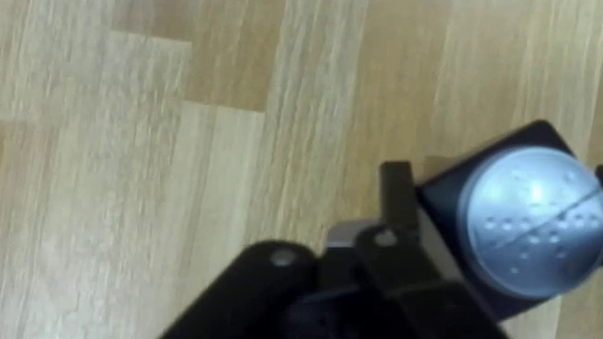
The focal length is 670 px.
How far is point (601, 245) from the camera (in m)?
0.14
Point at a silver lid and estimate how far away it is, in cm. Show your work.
Pixel: (536, 211)
Endpoints: (511, 149), (559, 293)
Apparent size = √((559 - 511)² + (293 - 149)²) = 152 px
Actual size ≈ 3.2 cm
Distance from the camera = focal length · actual size / apparent size = 670 · 3.2 / 152 = 14.1 cm
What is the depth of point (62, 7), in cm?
21.8
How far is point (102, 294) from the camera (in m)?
0.22
